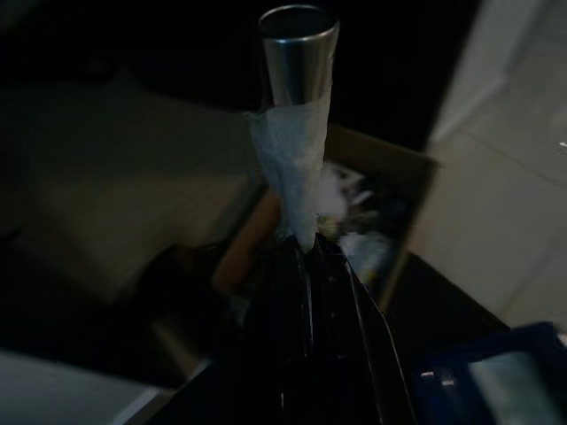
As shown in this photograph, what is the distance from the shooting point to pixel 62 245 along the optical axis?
83.5cm

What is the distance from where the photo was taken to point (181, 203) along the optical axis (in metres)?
0.873

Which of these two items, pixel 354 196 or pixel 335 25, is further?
pixel 354 196

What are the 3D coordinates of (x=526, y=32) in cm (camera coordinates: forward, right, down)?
(80.0, 55.2, -41.5)

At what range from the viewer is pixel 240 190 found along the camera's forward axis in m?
0.887

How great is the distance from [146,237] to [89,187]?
0.235 metres

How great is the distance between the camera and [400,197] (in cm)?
79.0

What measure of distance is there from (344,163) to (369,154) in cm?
7.2

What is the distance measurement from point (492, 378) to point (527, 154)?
0.576 meters

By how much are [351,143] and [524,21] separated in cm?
45.1

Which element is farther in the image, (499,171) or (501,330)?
(499,171)

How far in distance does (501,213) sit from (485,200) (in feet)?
0.154

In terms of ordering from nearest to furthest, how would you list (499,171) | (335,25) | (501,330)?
(335,25)
(501,330)
(499,171)

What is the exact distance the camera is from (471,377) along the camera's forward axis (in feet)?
2.062

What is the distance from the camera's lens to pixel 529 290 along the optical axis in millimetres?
726

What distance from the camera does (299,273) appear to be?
0.265ft

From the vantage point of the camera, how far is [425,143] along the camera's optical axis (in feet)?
2.690

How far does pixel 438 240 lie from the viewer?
2.609 feet

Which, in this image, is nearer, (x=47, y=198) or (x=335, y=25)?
(x=335, y=25)

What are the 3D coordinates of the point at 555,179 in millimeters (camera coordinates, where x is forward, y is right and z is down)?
(856, 659, -85)

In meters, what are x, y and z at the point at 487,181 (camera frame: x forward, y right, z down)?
(0.865, 0.499, -0.081)

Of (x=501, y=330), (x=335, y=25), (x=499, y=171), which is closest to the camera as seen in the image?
(x=335, y=25)

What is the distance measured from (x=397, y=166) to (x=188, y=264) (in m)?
0.492
